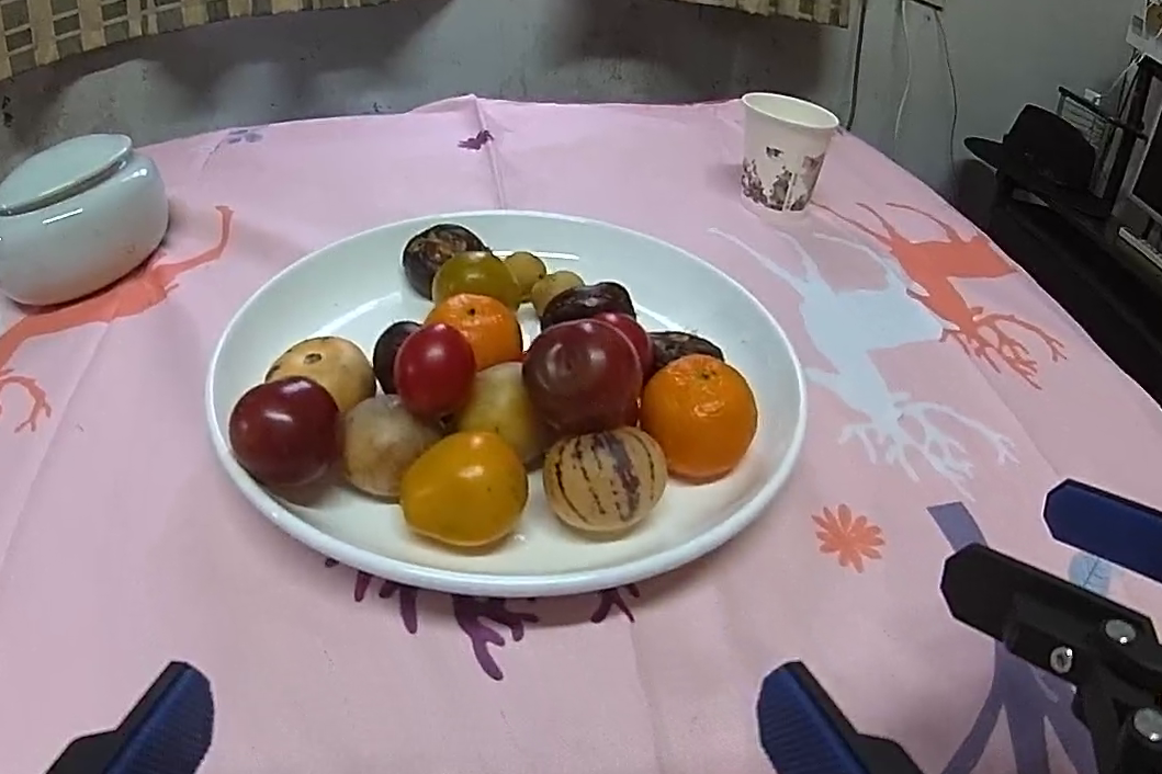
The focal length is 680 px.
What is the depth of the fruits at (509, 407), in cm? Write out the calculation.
Physical span ≈ 3.1 cm
Edge pixels: (472, 387), (547, 428)
Span in pixels = √((547 - 472)² + (428 - 387)²) = 85 px
Distance = focal length × physical span / span in pixels = 680 × 3.1 / 85 = 24.8 cm
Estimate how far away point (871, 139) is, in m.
1.012
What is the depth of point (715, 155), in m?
0.508
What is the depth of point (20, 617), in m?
0.217
